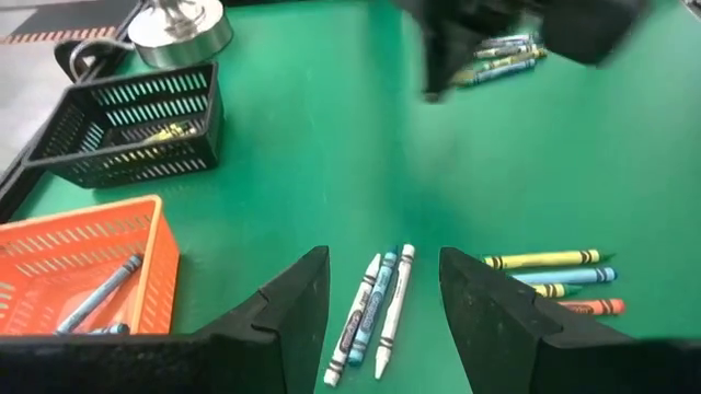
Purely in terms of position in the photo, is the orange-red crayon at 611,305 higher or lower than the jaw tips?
lower

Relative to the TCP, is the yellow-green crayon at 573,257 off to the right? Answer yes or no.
yes

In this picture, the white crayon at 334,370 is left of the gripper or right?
left

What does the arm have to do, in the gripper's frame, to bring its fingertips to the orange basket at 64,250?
22.9 centimeters to the left / 7.0 centimeters down / 13.8 centimeters forward

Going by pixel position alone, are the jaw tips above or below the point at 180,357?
above

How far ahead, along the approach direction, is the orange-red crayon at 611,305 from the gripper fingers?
9.1 centimeters

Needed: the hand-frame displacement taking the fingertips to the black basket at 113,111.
26.6 centimeters to the left / 1.7 centimeters up / 28.5 centimeters forward

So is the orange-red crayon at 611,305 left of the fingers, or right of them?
right

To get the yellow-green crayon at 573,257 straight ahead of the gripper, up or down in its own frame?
down

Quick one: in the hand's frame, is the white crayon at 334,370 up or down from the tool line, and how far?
11.6 centimeters down

